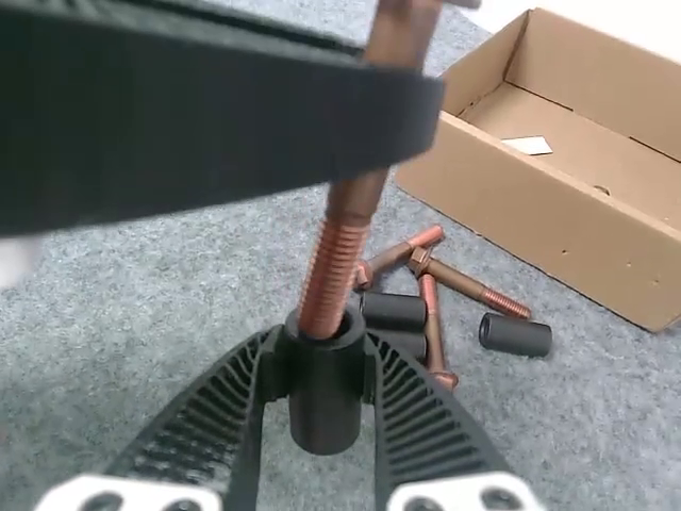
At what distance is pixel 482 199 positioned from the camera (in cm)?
29.5

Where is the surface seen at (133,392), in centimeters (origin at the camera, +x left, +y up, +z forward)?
(10.6, -6.7, 23.5)

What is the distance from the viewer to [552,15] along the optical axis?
0.380 meters

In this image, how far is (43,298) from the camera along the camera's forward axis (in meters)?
0.259

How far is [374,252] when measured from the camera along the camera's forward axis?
30.3 centimetres

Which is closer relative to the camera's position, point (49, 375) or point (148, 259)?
point (49, 375)

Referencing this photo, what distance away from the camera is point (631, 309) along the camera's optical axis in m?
0.285

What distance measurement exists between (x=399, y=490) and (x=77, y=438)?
204 millimetres

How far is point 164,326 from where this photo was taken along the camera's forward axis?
25.8 cm

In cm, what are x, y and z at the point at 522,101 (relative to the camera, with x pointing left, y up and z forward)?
(-14.9, 13.3, 41.7)

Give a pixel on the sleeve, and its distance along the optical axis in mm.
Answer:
(325, 399), 114 mm

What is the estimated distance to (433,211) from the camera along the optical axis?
32.9cm

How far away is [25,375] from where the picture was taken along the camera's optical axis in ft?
0.765

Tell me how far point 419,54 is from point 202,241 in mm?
233

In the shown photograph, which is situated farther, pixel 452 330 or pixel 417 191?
pixel 417 191

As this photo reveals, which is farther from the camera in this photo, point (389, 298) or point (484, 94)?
point (484, 94)

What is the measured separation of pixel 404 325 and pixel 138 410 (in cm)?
14.0

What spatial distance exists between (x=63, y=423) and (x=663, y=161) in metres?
0.448
